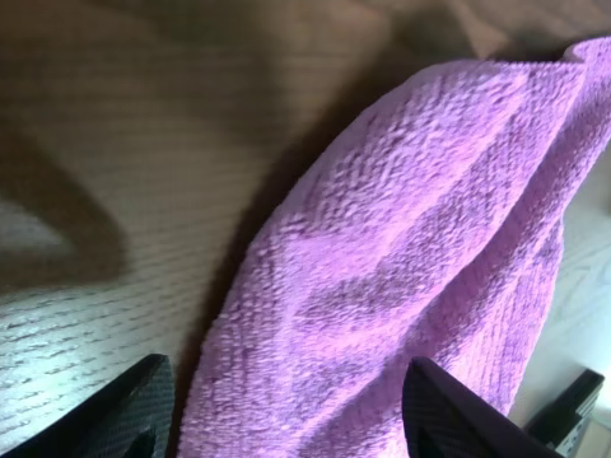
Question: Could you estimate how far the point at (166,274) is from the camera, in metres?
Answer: ~0.117 metres.

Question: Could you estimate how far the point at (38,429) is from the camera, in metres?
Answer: ~0.107 metres.

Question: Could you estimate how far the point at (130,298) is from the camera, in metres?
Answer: ~0.112 metres.

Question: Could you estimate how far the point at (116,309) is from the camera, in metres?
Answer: ~0.111 metres.

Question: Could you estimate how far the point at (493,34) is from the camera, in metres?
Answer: ~0.180 metres.

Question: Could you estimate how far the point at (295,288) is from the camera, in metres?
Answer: ~0.136 metres.

